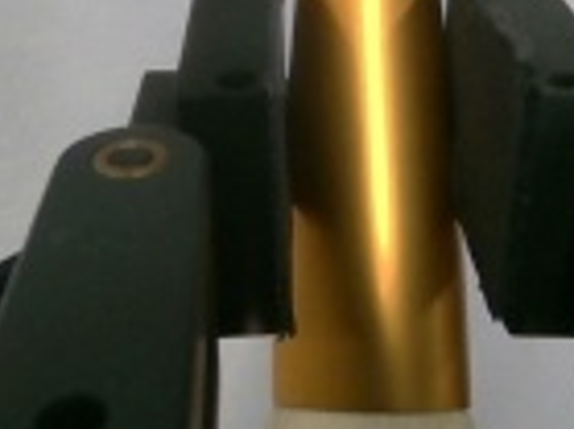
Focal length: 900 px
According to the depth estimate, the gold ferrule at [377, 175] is 8.5cm from the camera.
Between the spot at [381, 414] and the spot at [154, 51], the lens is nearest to the spot at [381, 414].
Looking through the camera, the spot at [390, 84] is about 8.7cm away.
